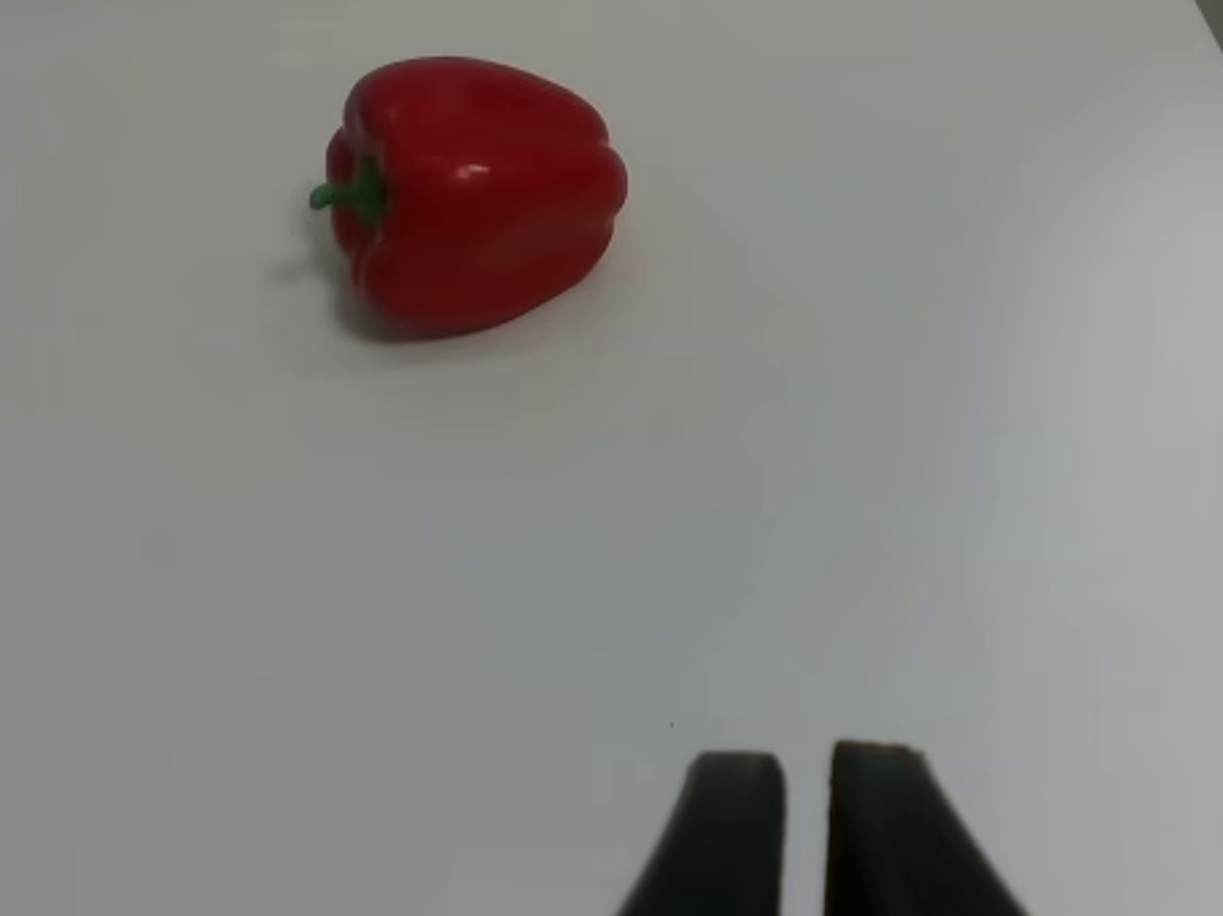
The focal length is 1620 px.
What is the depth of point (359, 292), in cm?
51.0
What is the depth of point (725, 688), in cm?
44.4
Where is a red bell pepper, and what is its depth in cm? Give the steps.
Position in the image: (475, 189)
Edge pixels: (340, 250), (597, 113)
Size in pixels = sqrt((597 - 340)^2 + (250 - 113)^2) = 291 px
Physical size ≈ 9.1 cm
Distance from the camera = focal length * physical size / size in pixels = 1620 * 9.1 / 291 = 50.7 cm
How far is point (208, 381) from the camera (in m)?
0.510
